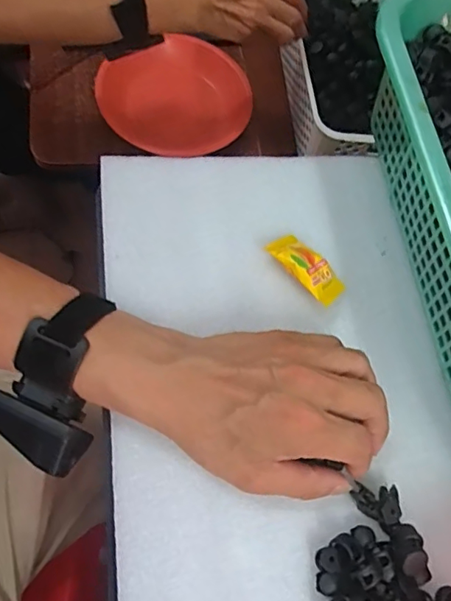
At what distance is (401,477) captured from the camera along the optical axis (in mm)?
334

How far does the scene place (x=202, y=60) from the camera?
68.7cm

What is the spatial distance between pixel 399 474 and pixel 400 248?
165mm

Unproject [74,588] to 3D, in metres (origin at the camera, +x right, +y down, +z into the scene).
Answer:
(-0.155, 0.296, 0.552)

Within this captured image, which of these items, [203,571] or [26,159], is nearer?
[203,571]

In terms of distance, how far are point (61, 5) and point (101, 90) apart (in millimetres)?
180

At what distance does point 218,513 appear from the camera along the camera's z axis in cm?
31.5

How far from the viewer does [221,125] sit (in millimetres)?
733

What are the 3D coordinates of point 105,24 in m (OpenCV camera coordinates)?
(-0.121, -0.279, 0.531)

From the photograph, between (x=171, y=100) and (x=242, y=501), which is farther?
(x=171, y=100)

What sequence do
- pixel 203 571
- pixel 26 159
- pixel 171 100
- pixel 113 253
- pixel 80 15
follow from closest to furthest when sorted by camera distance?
pixel 203 571
pixel 113 253
pixel 80 15
pixel 171 100
pixel 26 159

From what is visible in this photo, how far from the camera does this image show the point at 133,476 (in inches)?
12.55

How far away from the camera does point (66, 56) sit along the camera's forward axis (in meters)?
0.70

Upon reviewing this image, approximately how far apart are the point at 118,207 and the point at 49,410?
0.15 m

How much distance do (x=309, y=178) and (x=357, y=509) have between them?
0.24 metres

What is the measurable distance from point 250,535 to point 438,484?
125 millimetres

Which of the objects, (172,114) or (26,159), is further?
(26,159)

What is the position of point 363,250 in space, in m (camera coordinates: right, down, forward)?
(0.104, -0.038, 0.396)

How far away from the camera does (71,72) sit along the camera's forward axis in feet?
2.26

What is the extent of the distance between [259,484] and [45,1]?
1.587ft

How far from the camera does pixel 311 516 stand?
1.056 feet

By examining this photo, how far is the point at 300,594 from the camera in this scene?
0.30m

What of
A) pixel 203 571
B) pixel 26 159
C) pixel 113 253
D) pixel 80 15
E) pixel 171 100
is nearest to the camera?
pixel 203 571
